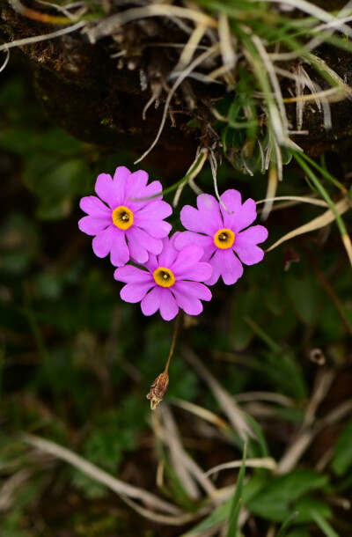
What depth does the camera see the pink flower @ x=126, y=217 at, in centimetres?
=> 14 cm
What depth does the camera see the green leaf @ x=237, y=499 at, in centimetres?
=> 15 cm
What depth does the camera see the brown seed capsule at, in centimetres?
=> 14 cm
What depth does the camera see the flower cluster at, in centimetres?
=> 14 cm
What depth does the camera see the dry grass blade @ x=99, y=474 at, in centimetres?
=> 18 cm
